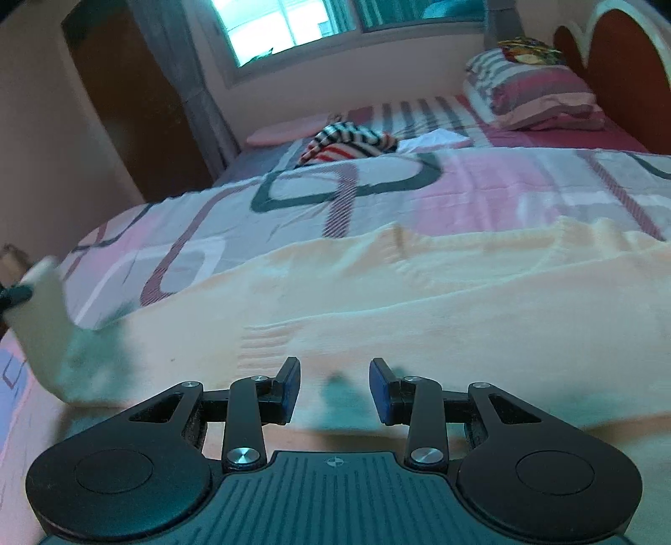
Q: What's the range from the camera to pixel <448, 183> (mm)?
A: Maybe 315 millimeters.
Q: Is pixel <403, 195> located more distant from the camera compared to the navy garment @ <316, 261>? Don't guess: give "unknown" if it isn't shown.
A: unknown
Q: Is there a patterned bedspread in this image?
A: Yes.
Q: What is the distance between the camera and the cream knitted garment @ <377, 302> (mm)? Don't guess: give "unknown" if it isn't shown.
A: I'd estimate 228 millimeters.
